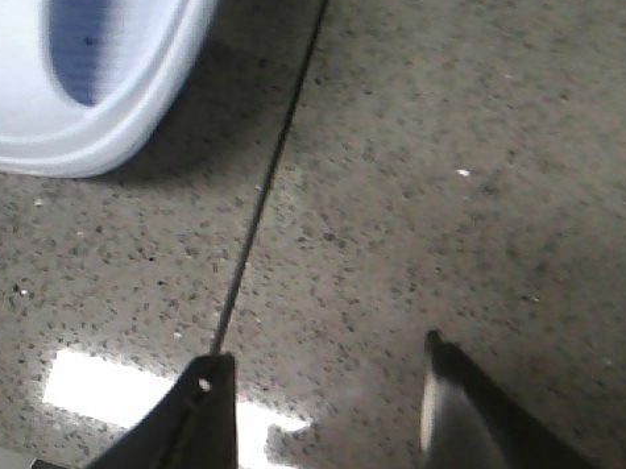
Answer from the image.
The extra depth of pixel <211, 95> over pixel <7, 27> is 8.9 cm.
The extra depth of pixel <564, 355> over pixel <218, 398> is 13.2 cm.
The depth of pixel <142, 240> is 26.1 cm.
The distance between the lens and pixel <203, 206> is 26.1 cm.
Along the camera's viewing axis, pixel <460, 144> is 25.2 cm out.
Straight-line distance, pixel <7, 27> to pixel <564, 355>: 20.8 cm.
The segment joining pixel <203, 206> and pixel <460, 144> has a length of 10.5 cm.
